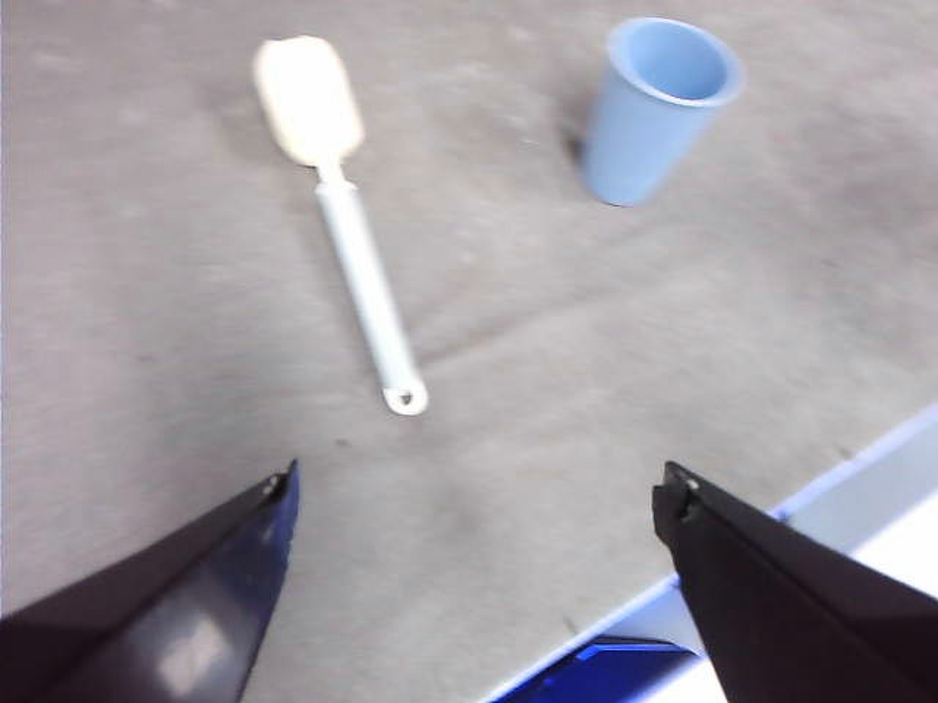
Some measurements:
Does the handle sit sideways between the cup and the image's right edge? no
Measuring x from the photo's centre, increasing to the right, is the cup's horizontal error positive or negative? positive
